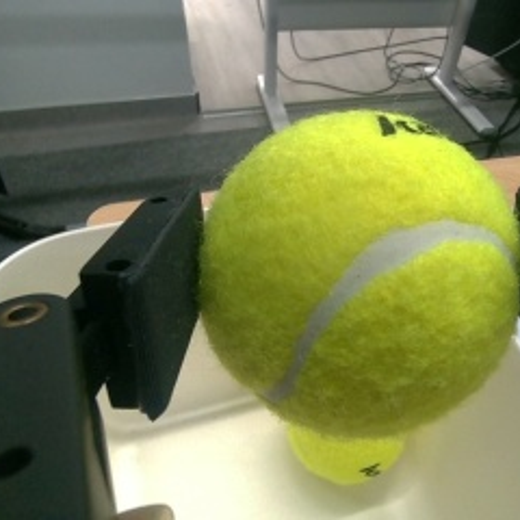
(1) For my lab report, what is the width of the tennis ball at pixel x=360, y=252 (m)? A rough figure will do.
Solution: 0.05
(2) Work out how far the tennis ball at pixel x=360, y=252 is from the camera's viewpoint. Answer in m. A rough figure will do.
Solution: 0.07
